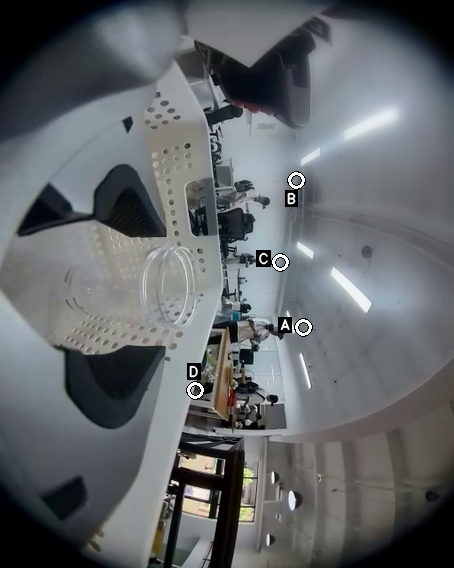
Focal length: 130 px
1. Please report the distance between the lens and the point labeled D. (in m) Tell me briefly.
Somewhere near 2.31 meters.
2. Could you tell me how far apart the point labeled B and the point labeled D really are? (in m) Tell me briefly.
6.46 meters or so.
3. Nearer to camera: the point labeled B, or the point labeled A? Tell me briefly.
That would be the point labeled B.
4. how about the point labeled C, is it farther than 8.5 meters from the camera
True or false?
false
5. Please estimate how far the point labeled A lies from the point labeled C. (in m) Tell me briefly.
About 3.05 meters, straight-line.
